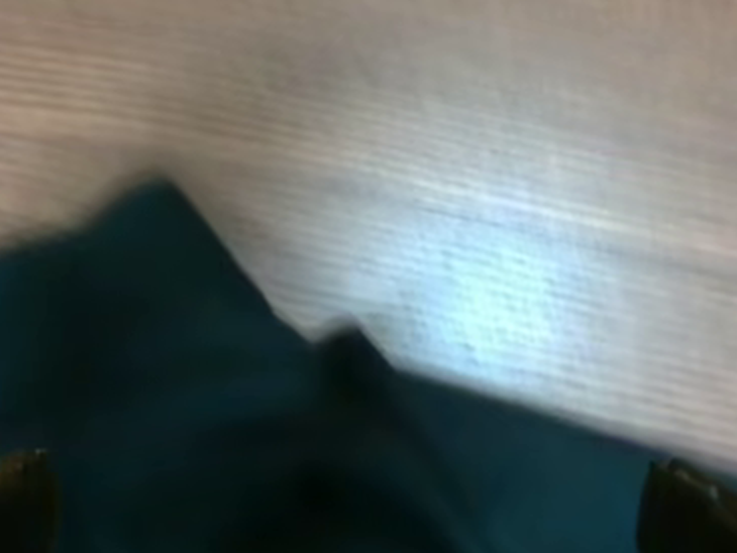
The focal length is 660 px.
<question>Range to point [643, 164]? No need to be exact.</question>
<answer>9 inches</answer>
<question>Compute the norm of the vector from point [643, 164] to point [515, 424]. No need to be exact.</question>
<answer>4 inches</answer>
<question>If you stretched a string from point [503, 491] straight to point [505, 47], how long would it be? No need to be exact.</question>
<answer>6 inches</answer>
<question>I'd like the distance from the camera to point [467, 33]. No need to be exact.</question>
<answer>9 inches</answer>
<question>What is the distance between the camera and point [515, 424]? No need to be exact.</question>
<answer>9 inches</answer>
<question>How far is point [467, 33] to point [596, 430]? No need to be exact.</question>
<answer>6 inches</answer>
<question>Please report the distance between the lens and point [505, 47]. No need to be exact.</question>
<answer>9 inches</answer>
